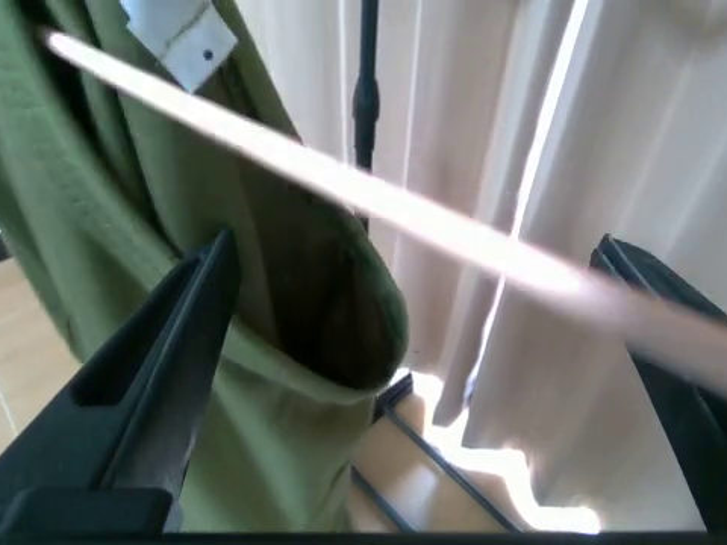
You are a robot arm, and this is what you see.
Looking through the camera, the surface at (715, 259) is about 51.5 cm away.
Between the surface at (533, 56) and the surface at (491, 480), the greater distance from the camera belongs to the surface at (491, 480).
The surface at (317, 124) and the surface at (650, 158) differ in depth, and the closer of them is the surface at (650, 158).
